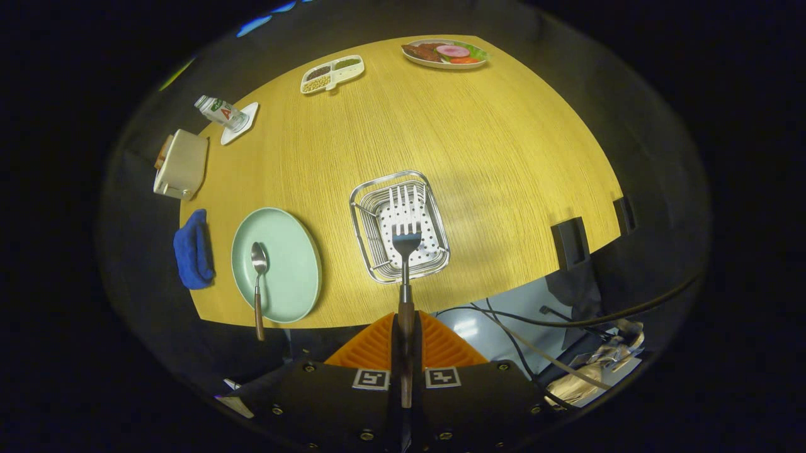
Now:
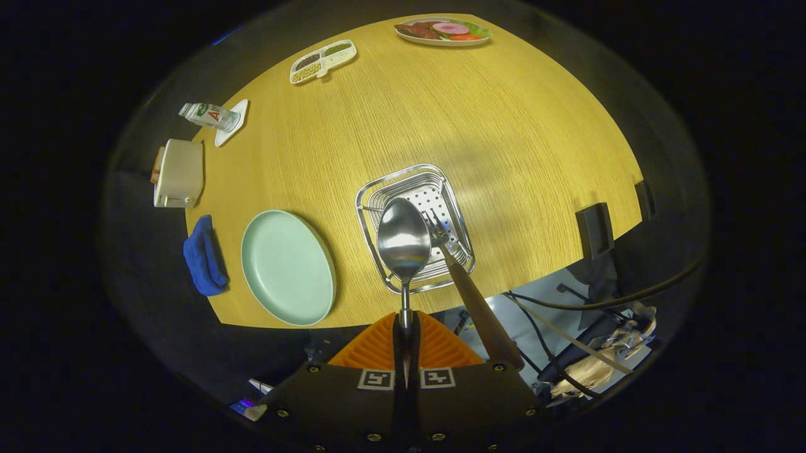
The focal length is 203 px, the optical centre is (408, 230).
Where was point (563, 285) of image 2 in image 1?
[546, 307]
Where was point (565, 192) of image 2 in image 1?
[541, 207]
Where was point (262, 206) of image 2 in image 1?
[259, 204]
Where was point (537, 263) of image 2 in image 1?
[514, 273]
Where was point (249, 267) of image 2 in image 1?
[237, 263]
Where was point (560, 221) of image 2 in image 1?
[535, 234]
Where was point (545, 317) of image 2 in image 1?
[527, 338]
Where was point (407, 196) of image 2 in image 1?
[394, 204]
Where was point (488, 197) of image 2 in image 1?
[468, 209]
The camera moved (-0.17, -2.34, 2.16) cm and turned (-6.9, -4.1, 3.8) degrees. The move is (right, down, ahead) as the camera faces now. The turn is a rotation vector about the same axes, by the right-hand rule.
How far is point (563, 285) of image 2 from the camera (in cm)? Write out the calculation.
In image 1: (546, 307)
Lens distortion: too large to triangulate
Estimated depth ≈ 91.5 cm
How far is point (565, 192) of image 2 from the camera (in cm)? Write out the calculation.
In image 1: (541, 207)
Lens distortion: too large to triangulate
Estimated depth ≈ 21.2 cm
